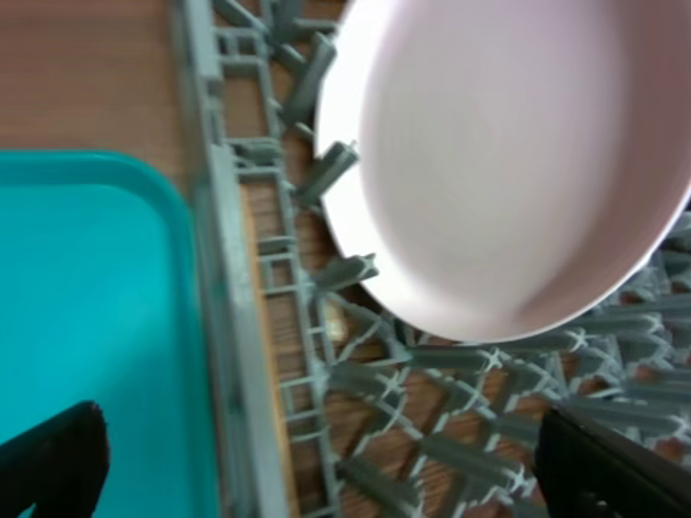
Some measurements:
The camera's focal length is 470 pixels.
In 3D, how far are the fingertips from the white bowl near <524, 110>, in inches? ~7.2 in
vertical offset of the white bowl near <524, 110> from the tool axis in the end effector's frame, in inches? Up: 1.7 in
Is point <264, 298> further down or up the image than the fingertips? Up
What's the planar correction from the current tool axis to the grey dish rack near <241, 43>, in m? Left: 0.050 m, up: 0.072 m
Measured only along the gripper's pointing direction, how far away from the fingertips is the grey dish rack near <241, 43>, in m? ~0.236 m
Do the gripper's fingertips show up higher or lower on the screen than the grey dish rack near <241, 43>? Lower
